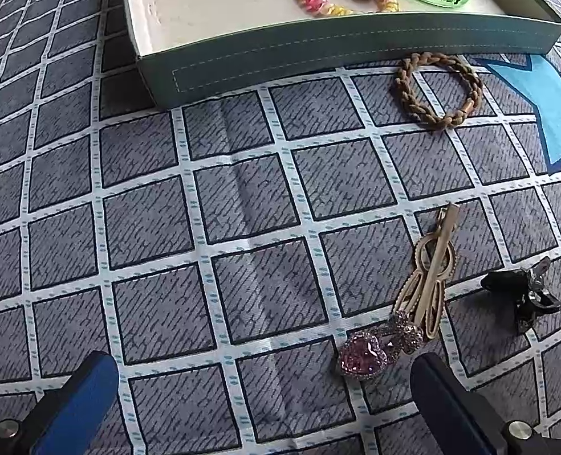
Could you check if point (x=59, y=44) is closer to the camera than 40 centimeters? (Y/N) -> Y.
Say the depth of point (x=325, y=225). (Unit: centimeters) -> 13.9 centimeters.
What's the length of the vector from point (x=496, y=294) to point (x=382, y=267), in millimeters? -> 55 millimeters.
